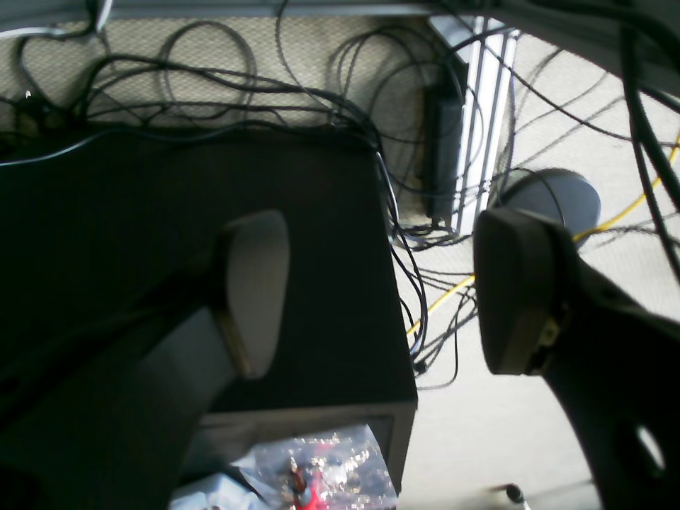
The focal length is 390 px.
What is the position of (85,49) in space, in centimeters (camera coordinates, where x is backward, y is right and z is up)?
(-59.0, -35.4, 28.8)

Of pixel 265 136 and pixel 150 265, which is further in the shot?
pixel 265 136

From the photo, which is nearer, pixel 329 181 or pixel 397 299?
pixel 397 299

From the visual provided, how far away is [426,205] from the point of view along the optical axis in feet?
2.179

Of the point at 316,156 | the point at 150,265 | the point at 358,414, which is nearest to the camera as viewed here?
the point at 358,414

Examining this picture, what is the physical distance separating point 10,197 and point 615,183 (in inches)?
35.63

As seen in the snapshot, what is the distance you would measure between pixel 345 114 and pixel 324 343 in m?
0.435

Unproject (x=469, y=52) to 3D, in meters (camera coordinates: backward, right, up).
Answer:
(-0.524, 0.183, 0.286)

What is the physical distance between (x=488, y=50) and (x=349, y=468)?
0.544m

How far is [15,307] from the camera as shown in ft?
1.077

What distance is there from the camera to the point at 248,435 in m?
0.264

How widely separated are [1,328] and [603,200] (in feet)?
2.852

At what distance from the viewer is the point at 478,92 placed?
21.90 inches

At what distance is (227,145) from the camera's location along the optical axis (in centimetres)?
57.4

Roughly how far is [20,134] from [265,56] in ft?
1.309

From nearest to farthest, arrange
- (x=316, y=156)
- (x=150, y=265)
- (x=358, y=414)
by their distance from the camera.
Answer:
(x=358, y=414), (x=150, y=265), (x=316, y=156)

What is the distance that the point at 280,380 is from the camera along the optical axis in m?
0.262

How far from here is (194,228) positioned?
406mm

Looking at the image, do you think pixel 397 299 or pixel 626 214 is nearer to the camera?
pixel 397 299

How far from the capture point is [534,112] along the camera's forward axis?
617 millimetres

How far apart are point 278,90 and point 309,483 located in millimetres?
528

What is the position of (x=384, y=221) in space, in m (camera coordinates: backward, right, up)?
(-0.407, 0.049, 0.036)

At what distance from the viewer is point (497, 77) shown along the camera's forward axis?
21.54 inches
